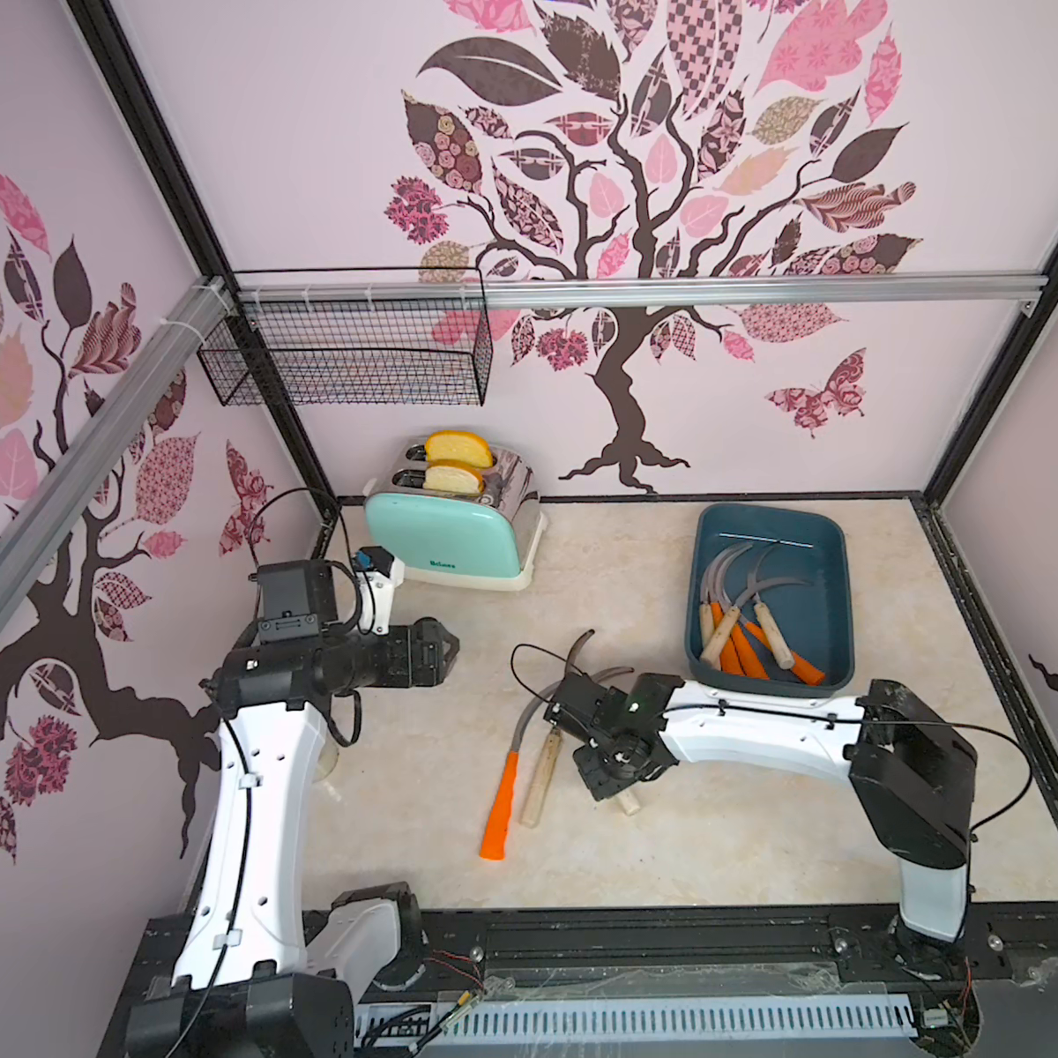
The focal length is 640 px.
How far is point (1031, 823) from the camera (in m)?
0.851
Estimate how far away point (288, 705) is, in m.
0.478
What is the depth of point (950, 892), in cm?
56.9
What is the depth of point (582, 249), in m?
0.918
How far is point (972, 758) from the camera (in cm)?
51.6
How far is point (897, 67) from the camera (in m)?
0.753
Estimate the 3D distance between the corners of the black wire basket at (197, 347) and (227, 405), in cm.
7.9
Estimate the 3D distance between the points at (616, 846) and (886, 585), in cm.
64.1
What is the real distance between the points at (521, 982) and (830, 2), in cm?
116.6
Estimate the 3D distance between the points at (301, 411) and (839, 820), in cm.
107.1
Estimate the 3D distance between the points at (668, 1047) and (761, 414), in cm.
94.2
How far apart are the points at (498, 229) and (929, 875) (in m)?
0.915
